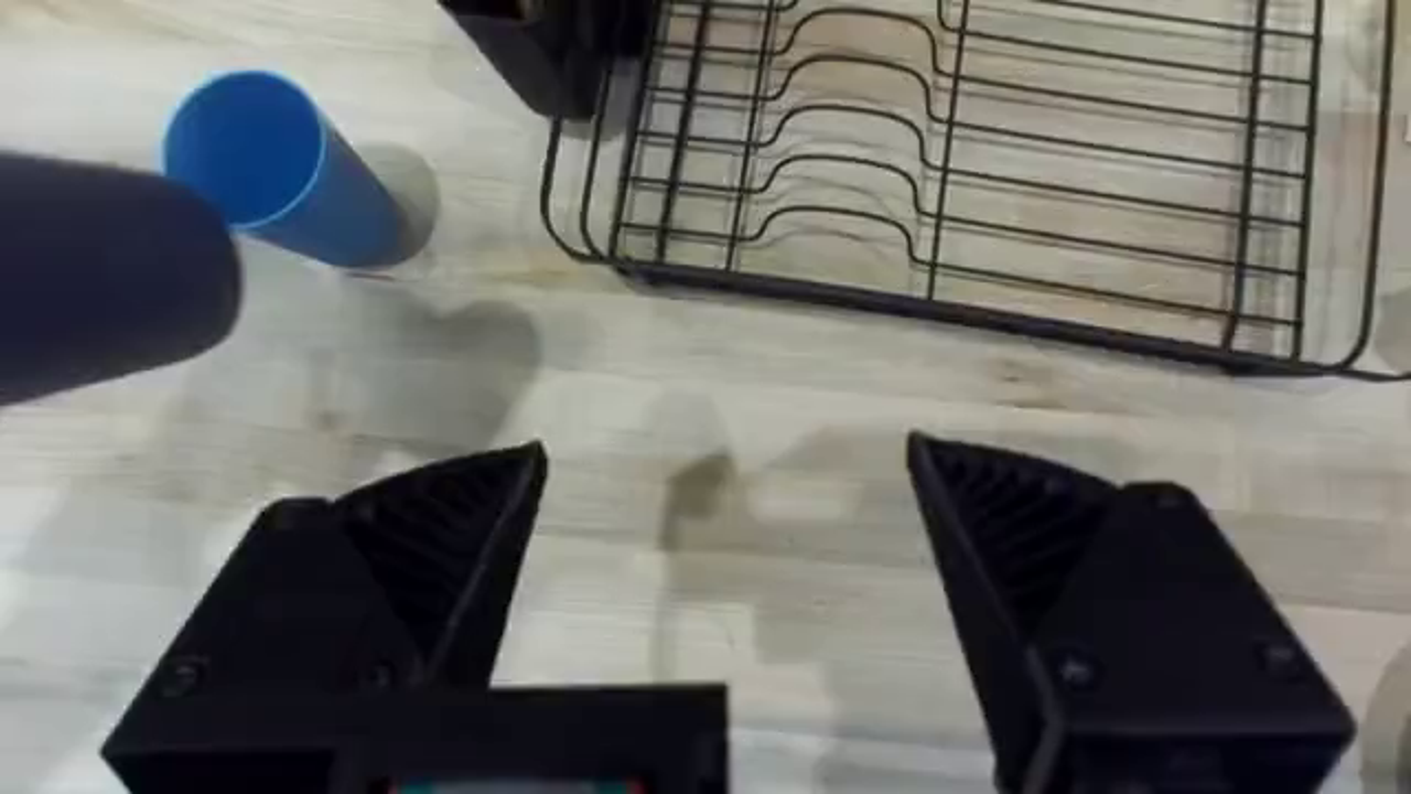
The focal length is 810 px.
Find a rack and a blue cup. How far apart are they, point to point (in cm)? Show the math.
Rack: at (949, 179), depth ≈ 45.5 cm
Blue cup: at (278, 153), depth ≈ 42.7 cm
Gap in the image plane ≈ 36.3 cm
Depth gap = 45.5 - 42.7 = 2.8 cm
Distance = sqrt(gap in the image plane^2 + depth gap^2) = sqrt(36.3^2 + 2.8^2) = 36.4 cm
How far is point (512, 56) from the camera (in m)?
0.37
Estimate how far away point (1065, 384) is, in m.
0.44
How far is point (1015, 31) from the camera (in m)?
0.47
